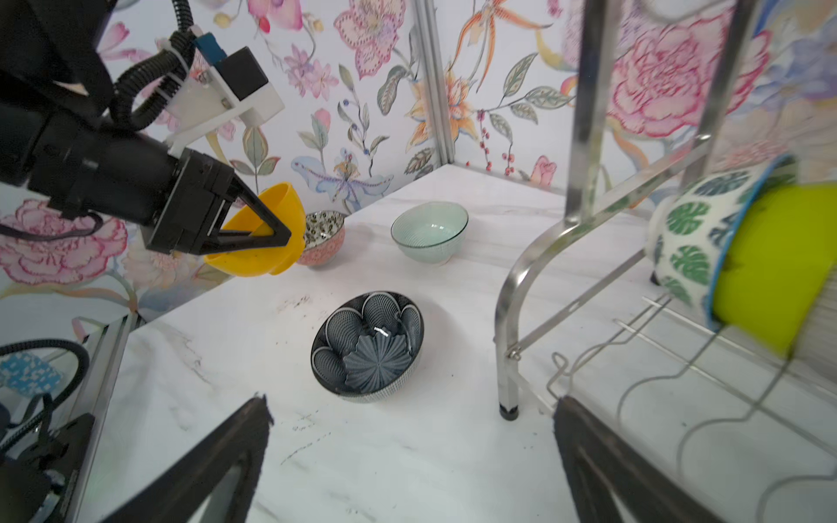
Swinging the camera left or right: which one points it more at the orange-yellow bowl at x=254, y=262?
left
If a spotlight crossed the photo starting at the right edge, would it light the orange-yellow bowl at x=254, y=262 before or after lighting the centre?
after
